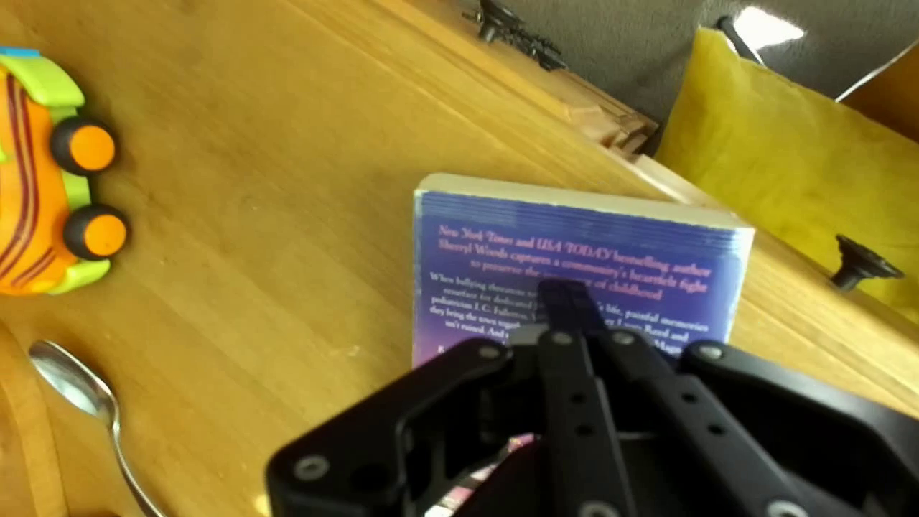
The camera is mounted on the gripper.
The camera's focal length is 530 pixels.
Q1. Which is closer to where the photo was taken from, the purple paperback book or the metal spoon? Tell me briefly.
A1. Should be the purple paperback book.

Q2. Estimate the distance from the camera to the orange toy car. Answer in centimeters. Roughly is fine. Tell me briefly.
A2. About 26 cm from the camera.

